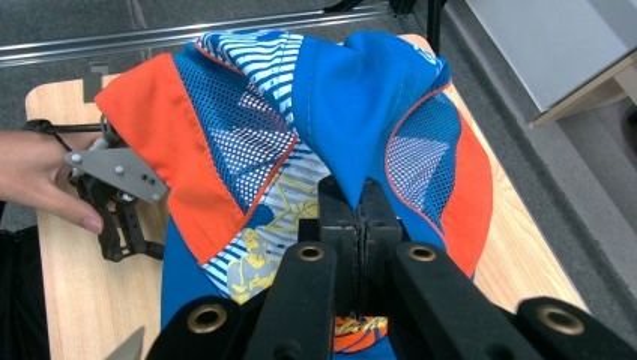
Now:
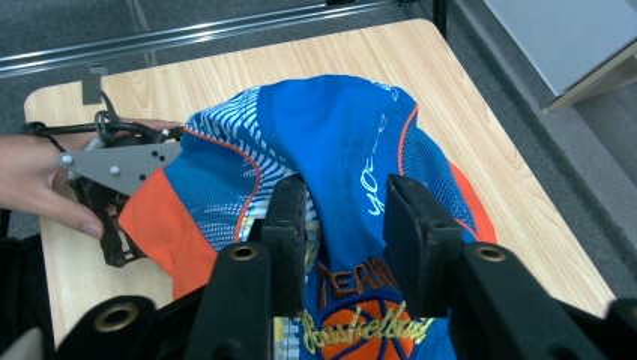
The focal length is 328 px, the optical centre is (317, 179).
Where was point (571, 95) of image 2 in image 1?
[556, 111]
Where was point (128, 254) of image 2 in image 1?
[125, 249]
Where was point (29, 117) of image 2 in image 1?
[30, 113]
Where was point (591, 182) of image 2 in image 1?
[571, 196]
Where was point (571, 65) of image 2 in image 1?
[556, 83]
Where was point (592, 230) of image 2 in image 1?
[571, 242]
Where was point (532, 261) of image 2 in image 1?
[508, 269]
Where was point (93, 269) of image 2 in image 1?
[89, 263]
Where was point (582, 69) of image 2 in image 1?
[566, 88]
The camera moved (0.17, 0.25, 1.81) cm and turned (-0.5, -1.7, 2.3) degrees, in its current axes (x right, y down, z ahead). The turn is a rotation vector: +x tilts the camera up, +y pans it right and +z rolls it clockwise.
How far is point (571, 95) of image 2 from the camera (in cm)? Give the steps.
Same point in image 1: (556, 111)
Lens distortion: small
Without the rotation = (556, 111) rotated by (0.5, 1.7, -2.3) degrees = (569, 96)
Parallax in x = 569 − 571 = -2 px, too small to triangulate
Depth ≈ 124.1 cm
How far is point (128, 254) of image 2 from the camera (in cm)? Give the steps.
Same point in image 1: (125, 249)
Lens distortion: small
Without the rotation = (125, 249) rotated by (0.5, 1.7, -2.3) degrees = (141, 252)
Parallax in x = 141 − 128 = 13 px
Pixels from centre = 141 − 317 = -176 px
Depth = (focal length × move right − pixels from centre × move ahead) ÷ parallax = (328 × 0.17 − (-176) × 1.81) ÷ 13 = (55.76 − (-318.56)) ÷ 13 = 374.32 ÷ 13 = 28.8 cm
